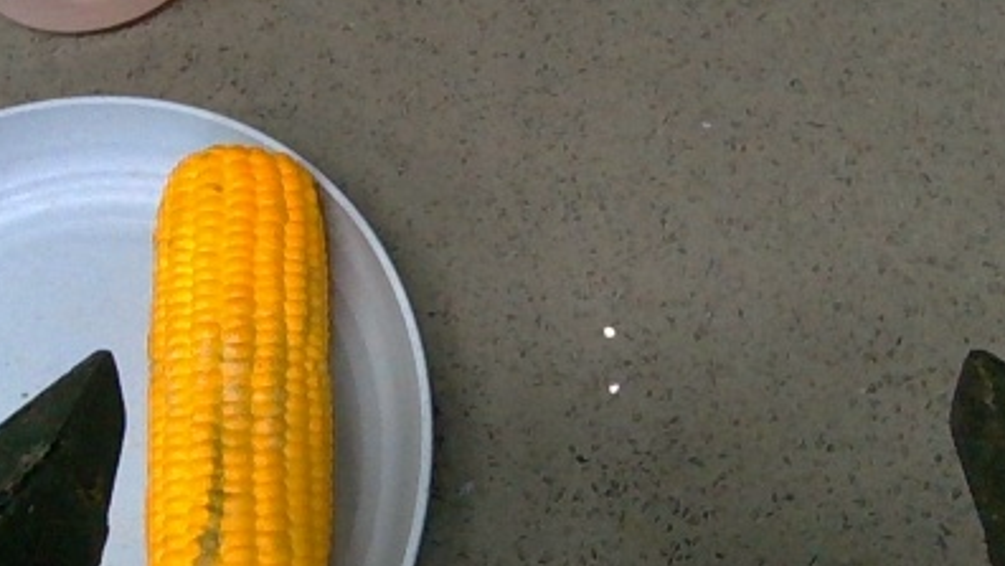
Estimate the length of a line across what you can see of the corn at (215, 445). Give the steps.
Physical span ≈ 4.5 cm
Edge pixels: (148, 445), (331, 445)
Span in the image = 331 − 148 = 183 px
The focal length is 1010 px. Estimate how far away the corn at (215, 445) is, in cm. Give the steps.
Distance = focal length × physical span / span in the image = 1010 × 4.5 / 183 = 24.8 cm
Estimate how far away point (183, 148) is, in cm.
32.5
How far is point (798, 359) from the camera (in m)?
0.297
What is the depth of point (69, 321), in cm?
31.2
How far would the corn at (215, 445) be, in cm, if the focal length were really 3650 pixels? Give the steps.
Distance = focal length × physical span / span in the image = 3650 × 4.5 / 183 = 89.8 cm
